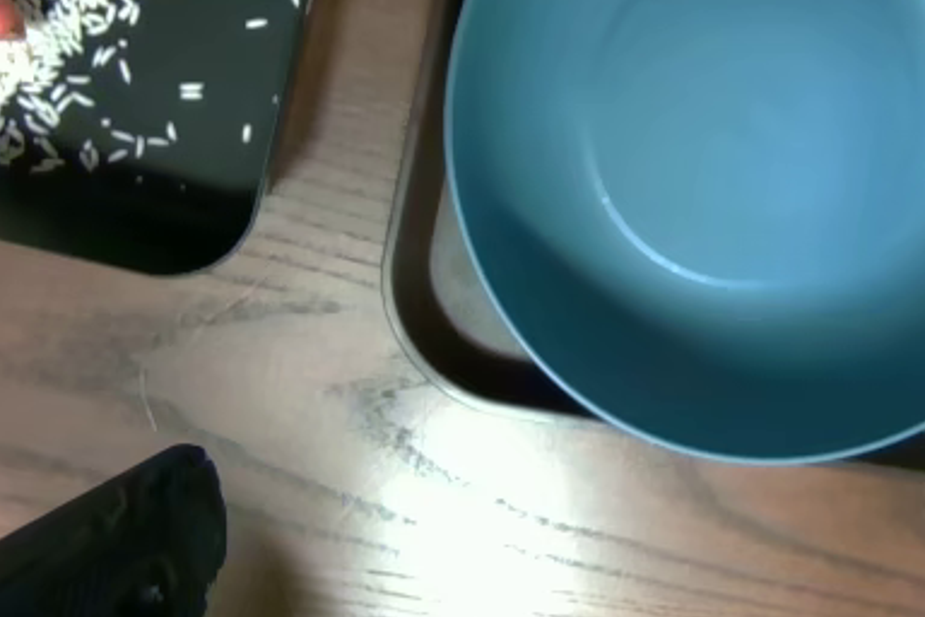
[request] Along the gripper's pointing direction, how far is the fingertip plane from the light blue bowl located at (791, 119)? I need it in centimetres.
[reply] 18.6cm
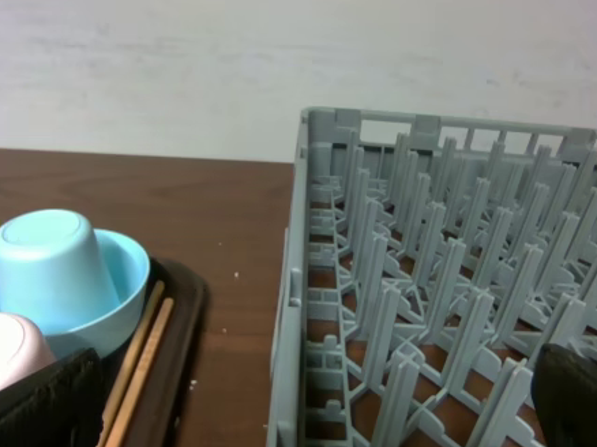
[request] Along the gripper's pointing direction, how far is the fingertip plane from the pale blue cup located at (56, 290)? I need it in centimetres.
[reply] 14.9cm
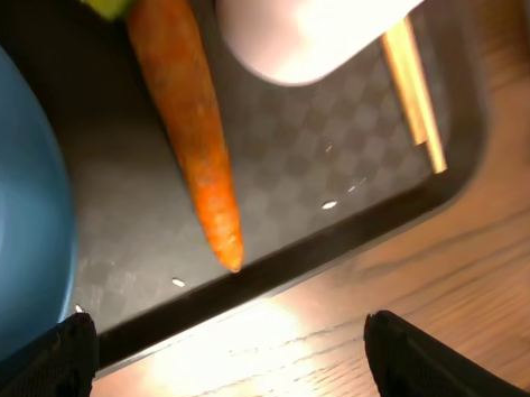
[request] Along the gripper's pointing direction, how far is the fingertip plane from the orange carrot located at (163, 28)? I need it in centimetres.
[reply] 8.8cm
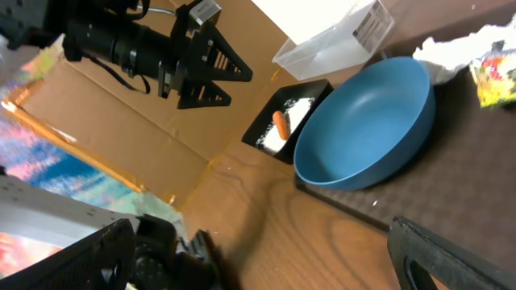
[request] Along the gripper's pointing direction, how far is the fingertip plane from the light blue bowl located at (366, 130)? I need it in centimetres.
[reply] 27.5cm
